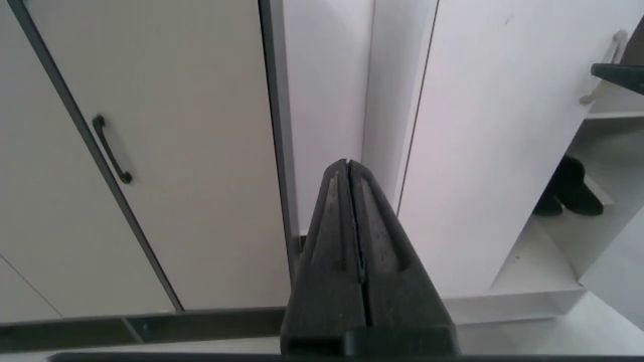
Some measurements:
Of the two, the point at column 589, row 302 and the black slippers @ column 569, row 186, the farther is the point at column 589, row 302.
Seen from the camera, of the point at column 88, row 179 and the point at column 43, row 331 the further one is the point at column 43, row 331.
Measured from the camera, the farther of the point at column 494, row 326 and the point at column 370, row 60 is the point at column 494, row 326.
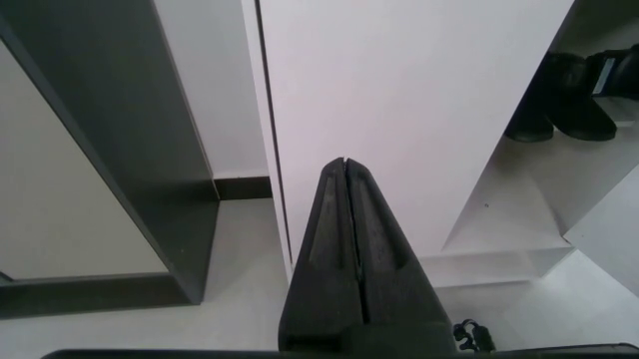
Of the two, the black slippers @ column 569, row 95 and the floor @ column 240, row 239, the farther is the floor.
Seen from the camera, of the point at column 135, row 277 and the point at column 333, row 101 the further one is the point at column 135, row 277.
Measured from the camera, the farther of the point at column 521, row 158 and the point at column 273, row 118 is the point at column 521, row 158.
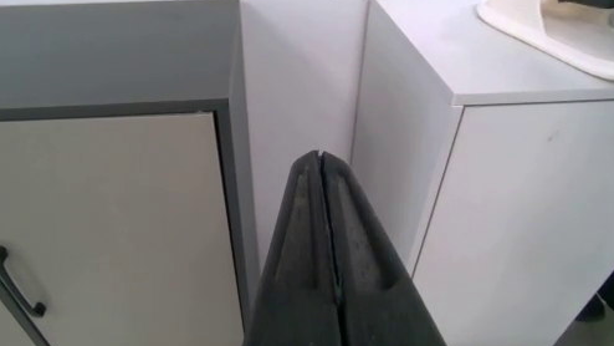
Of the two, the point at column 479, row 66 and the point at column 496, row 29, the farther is the point at column 496, row 29.
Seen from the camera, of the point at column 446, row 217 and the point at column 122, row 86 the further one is the point at column 446, row 217.
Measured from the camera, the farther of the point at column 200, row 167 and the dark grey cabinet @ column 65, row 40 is the dark grey cabinet @ column 65, row 40.
